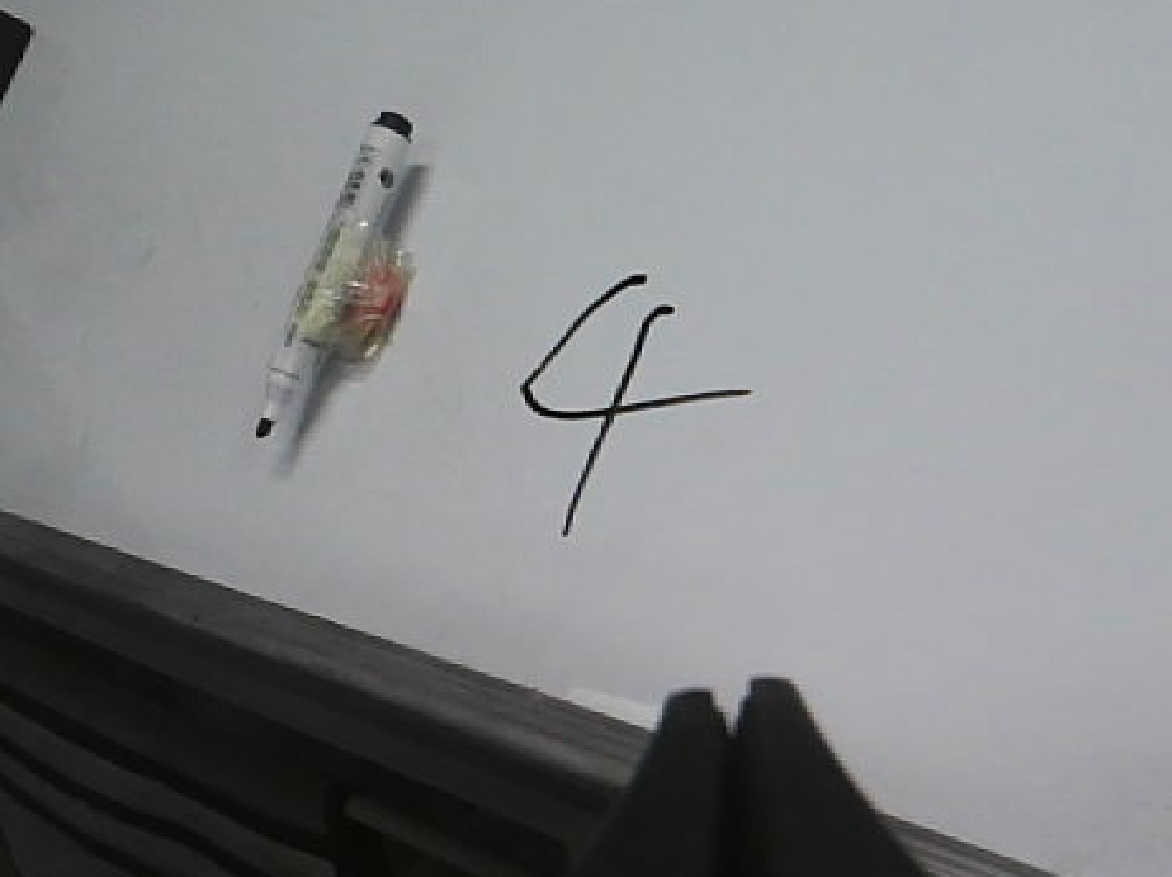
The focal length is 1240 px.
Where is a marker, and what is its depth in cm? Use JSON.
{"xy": [379, 166], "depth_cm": 46.2}
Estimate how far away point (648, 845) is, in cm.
8.5
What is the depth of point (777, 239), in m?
0.382
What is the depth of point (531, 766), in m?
0.365
